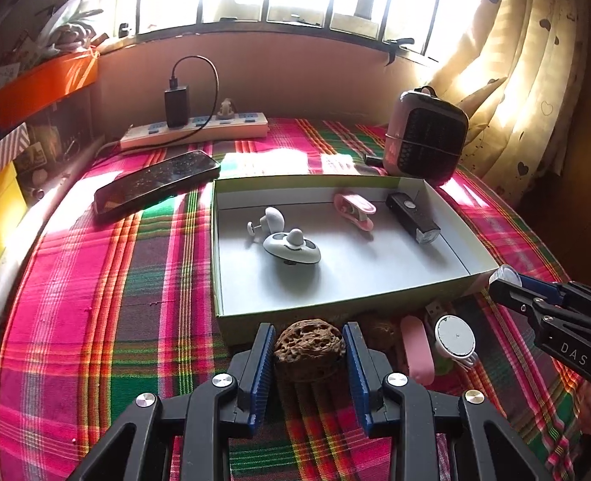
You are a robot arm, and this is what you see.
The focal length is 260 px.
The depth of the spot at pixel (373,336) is 144 millimetres.
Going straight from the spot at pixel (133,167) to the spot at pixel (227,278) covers 271 millimetres.
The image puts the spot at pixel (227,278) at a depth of 192 millimetres.
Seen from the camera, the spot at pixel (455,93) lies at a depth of 489 millimetres.
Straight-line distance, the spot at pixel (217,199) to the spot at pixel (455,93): 627 millimetres.
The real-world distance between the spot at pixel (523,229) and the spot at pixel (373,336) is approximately 408 millimetres.
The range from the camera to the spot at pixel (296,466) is 103 millimetres.
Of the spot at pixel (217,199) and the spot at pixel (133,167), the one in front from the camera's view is the spot at pixel (217,199).
